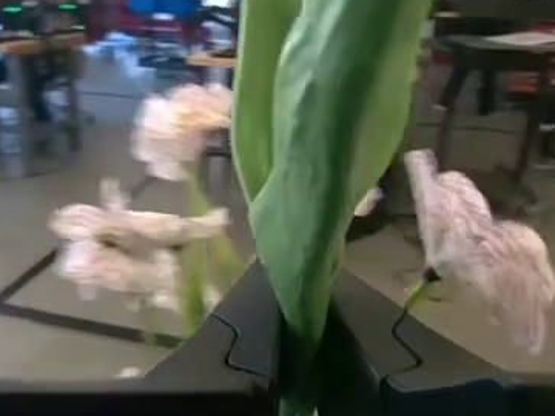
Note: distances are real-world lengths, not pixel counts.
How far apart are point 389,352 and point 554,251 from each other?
2858mm

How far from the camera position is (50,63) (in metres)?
3.270

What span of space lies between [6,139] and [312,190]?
4.183 metres

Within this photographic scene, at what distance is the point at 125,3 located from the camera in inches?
199.34

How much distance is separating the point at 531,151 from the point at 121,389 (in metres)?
3.404

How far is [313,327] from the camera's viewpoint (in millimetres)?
82

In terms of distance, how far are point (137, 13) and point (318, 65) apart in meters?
5.643

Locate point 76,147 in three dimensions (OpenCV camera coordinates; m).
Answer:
(-1.485, -0.450, 3.609)

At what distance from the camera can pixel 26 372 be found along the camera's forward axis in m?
1.637

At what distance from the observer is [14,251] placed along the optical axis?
2304 mm

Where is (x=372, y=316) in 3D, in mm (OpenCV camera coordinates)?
(14, 16, 76)

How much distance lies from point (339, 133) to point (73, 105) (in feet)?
12.492

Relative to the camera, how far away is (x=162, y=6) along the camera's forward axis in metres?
5.112

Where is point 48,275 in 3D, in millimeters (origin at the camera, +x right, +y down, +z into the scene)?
(-1003, 293, 2152)

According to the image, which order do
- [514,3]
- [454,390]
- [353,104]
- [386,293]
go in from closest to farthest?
1. [454,390]
2. [353,104]
3. [386,293]
4. [514,3]

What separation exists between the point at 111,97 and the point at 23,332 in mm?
3472

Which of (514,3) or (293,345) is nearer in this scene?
(293,345)

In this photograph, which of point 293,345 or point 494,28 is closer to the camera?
point 293,345

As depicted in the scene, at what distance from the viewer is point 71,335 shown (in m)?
1.815

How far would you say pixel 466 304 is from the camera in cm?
213.0

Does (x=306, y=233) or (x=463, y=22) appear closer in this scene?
(x=306, y=233)

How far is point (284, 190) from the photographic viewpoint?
82 millimetres

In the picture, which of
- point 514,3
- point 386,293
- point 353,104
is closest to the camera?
point 353,104
